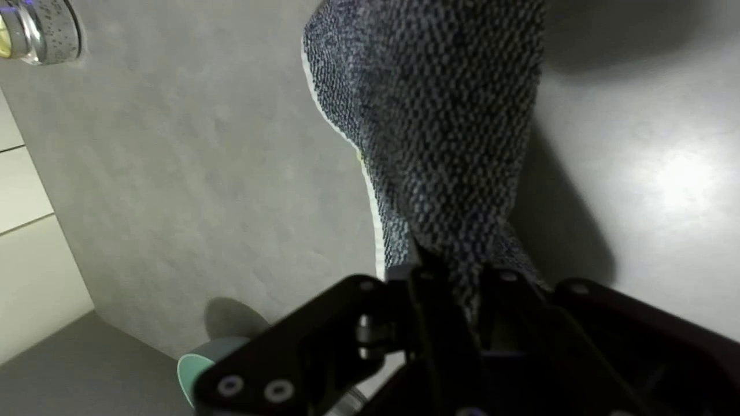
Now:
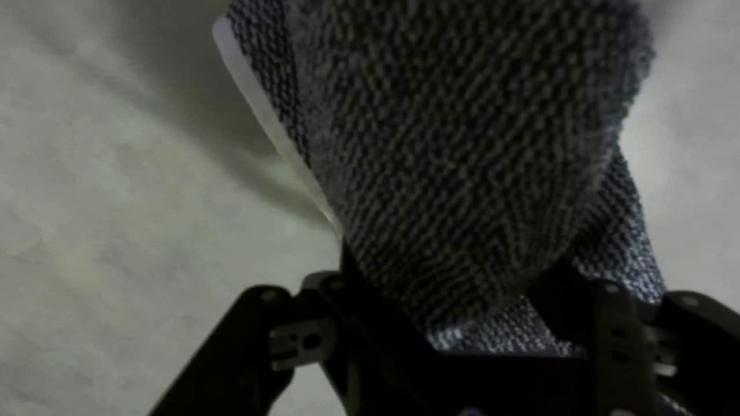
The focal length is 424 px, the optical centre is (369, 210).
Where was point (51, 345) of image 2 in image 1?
[178, 229]
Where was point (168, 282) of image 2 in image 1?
[233, 198]
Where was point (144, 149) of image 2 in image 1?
[225, 120]
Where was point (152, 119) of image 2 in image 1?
[229, 104]
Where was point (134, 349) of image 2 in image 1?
[216, 238]
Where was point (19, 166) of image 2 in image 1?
[174, 122]
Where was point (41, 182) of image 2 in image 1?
[182, 132]
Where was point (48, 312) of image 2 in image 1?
[179, 208]
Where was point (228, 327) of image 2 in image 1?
on the gripper
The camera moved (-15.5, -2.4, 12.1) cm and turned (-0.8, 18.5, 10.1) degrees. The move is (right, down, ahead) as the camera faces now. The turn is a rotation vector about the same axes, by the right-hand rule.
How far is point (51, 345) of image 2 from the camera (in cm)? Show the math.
Same point in image 1: (178, 229)
Lens distortion: small
Without the rotation = (178, 229) rotated by (0.8, -18.5, -10.1) degrees = (-14, 282)
Disparity in x = -14 - 51 = -65 px
Pixels from centre = -14 - 369 = -383 px
Depth = (focal length * move right - pixels from centre * move ahead) / disparity = (424 * (-15.5) - (-383) * 12.1) / (-65) = (-6572 - (-4634.3)) / (-65) = -1937.7 / (-65) = 29.8 cm
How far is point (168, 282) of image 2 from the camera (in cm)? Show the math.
Same point in image 1: (233, 198)
Lens distortion: small
Without the rotation = (233, 198) rotated by (0.8, -18.5, -10.1) degrees = (58, 231)
Disparity in x = 58 - 168 = -110 px
Pixels from centre = 58 - 369 = -311 px
Depth = (focal length * move right - pixels from centre * move ahead) / disparity = (424 * (-15.5) - (-311) * 12.1) / (-110) = (-6572 - (-3763.1)) / (-110) = -2808.9 / (-110) = 25.5 cm
